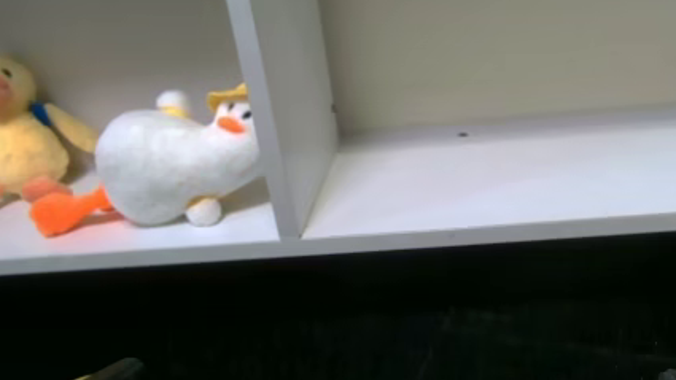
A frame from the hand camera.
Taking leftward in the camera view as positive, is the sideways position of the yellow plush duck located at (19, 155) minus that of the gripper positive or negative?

positive

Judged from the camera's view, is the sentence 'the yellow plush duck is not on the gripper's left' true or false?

false

